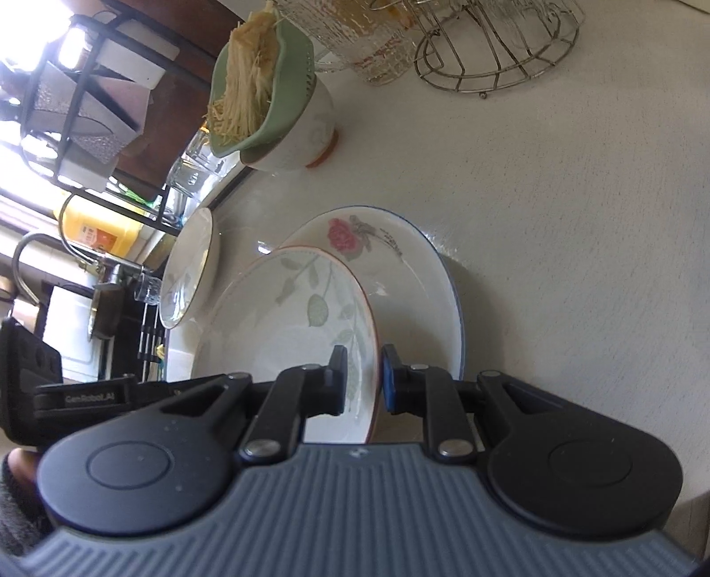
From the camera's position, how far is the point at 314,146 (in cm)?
29.0

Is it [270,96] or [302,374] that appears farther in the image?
[270,96]

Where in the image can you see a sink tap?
[43, 237]

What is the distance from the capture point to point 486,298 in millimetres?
177

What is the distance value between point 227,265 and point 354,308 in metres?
0.289

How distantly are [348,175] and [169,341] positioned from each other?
1.341 ft

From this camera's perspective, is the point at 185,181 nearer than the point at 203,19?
No

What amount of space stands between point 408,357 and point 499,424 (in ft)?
0.406

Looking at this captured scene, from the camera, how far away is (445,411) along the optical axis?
70mm

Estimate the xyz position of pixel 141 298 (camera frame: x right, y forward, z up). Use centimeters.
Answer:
(-52.1, 65.4, -5.7)

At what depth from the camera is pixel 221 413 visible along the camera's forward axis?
0.066 m

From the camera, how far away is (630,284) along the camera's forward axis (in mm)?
125

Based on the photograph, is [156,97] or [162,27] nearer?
[162,27]

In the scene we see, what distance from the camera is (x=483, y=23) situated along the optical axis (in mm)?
236

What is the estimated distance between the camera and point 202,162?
47.4cm

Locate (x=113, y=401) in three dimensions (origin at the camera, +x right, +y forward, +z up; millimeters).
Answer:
(-135, 131, -70)

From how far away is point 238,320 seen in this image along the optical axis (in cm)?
21.1

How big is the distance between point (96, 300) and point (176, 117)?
0.921 m
